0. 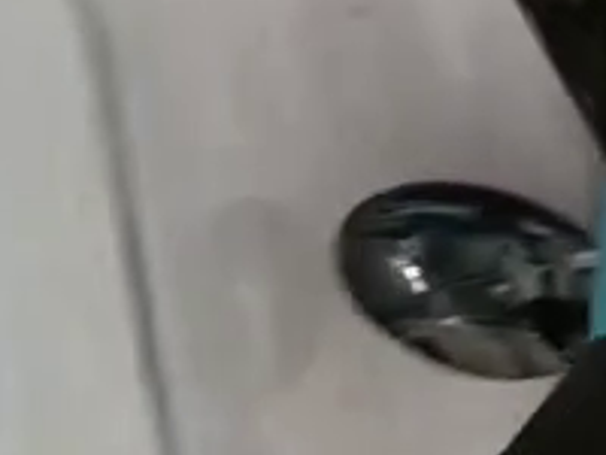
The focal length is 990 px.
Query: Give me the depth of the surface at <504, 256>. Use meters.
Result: 0.172
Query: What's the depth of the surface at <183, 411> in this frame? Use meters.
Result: 0.215
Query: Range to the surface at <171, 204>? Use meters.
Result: 0.210
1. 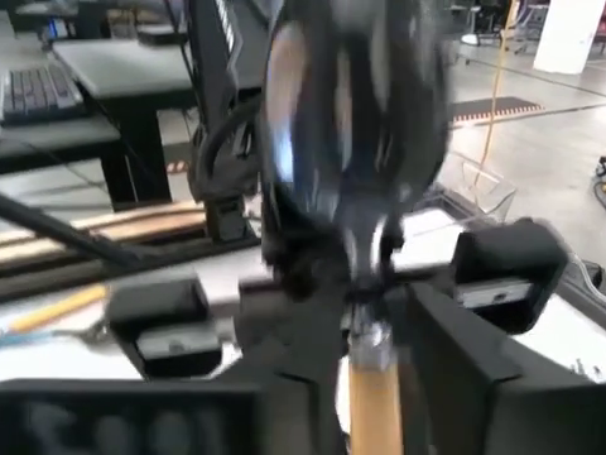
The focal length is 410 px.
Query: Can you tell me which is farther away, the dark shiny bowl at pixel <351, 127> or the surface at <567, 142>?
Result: surface at <567, 142>
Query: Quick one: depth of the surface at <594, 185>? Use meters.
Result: 2.563
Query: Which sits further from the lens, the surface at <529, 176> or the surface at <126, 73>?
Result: surface at <529, 176>
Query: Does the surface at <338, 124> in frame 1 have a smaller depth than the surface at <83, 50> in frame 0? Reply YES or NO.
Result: YES
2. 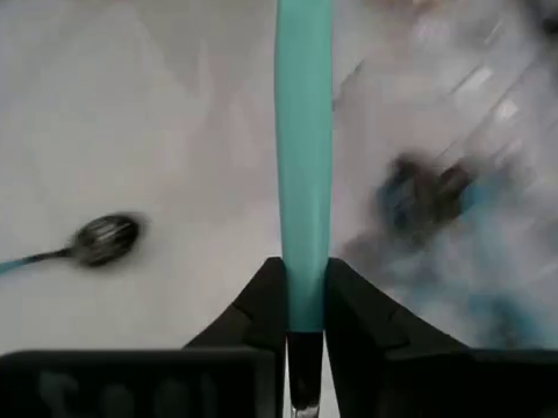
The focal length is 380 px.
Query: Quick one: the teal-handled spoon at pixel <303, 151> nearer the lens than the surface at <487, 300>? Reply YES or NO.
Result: YES
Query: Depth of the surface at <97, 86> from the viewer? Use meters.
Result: 0.316
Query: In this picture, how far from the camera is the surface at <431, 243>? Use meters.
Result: 0.320
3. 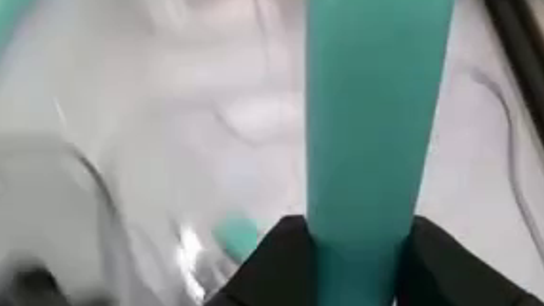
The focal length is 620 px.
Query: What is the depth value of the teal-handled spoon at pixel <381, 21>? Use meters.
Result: 0.070
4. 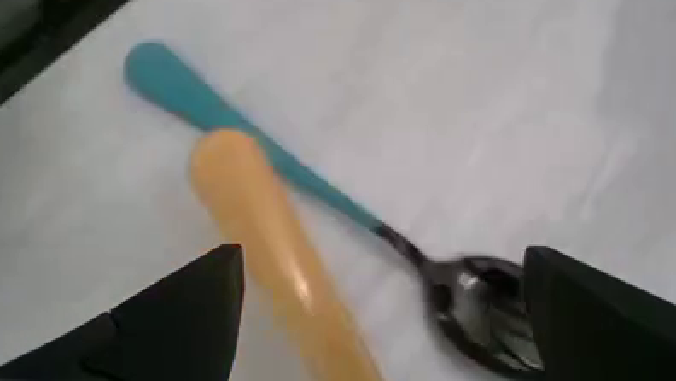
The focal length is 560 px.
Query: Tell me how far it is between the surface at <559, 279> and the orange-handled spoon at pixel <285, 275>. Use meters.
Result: 0.074
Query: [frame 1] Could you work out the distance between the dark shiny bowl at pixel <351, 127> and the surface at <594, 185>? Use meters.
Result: 3.138
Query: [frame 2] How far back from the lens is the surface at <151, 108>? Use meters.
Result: 0.319
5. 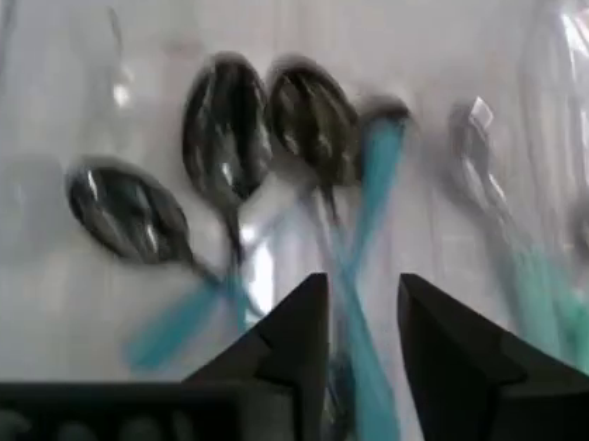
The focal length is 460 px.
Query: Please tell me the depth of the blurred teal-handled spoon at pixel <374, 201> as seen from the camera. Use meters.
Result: 0.239
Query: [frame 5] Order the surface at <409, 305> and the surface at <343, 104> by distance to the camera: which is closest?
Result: surface at <409, 305>
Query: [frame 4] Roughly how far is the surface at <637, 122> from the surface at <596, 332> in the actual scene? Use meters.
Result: 0.174
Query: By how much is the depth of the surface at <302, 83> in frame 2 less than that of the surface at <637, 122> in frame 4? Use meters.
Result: 0.139
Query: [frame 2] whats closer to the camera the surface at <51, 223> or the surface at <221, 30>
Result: surface at <51, 223>
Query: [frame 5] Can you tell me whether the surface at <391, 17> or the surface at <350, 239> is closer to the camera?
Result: surface at <350, 239>
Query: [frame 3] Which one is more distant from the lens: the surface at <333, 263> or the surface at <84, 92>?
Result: surface at <84, 92>
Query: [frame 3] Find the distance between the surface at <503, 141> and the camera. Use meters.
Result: 0.388
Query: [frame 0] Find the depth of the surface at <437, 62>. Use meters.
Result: 0.193
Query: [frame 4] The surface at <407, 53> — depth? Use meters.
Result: 0.212
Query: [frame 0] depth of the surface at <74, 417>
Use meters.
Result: 0.221
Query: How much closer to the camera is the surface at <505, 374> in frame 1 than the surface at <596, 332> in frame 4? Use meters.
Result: 0.024
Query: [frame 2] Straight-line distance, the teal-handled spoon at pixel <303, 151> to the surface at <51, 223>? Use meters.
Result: 0.233
